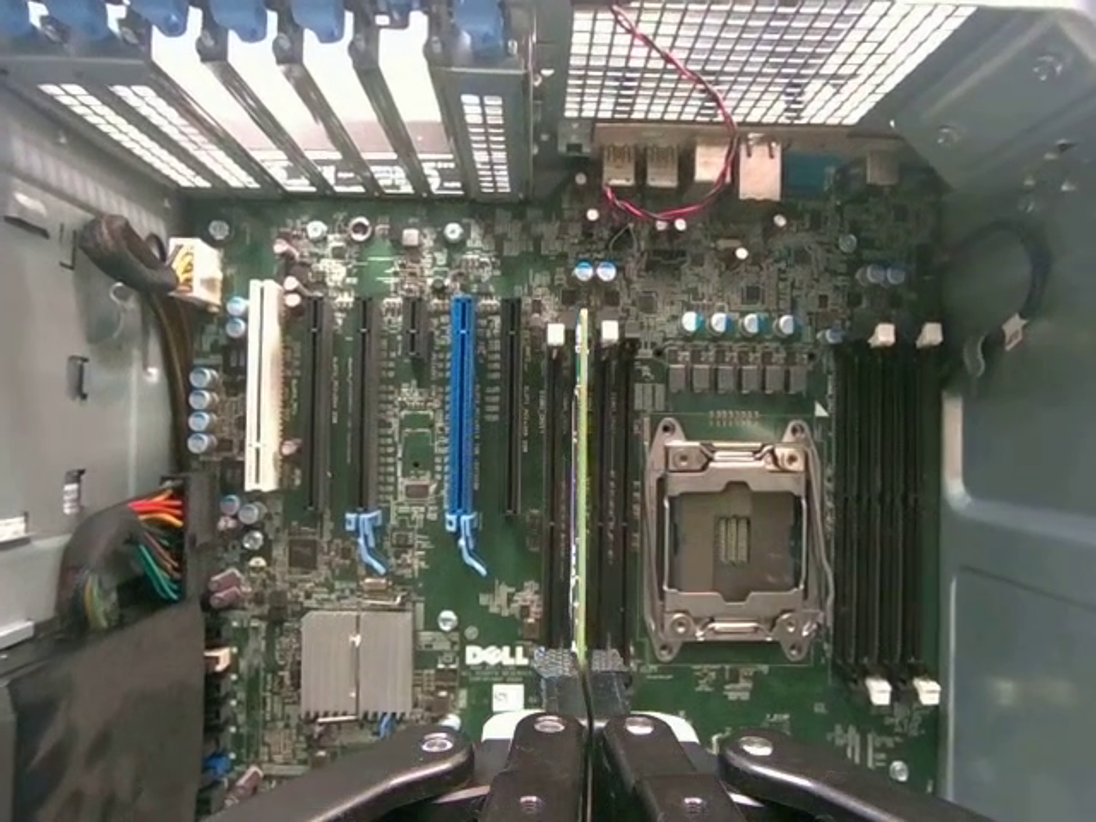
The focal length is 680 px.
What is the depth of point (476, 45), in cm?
18.0
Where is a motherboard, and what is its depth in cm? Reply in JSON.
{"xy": [500, 432], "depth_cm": 28.8}
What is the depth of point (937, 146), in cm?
23.5
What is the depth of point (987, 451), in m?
0.272
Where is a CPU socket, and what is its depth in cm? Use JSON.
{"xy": [732, 574], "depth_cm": 29.0}
